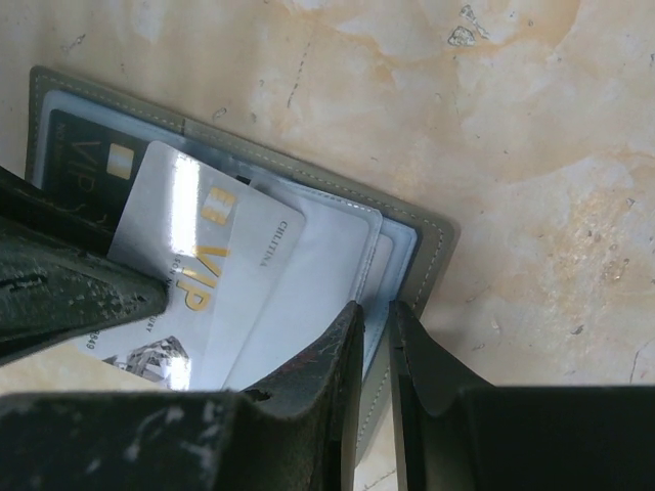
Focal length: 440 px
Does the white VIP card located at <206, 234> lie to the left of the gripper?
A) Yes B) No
A)

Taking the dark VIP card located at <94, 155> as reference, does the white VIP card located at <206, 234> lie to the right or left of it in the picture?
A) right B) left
A)

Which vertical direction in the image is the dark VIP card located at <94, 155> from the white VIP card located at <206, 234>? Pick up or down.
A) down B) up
B)

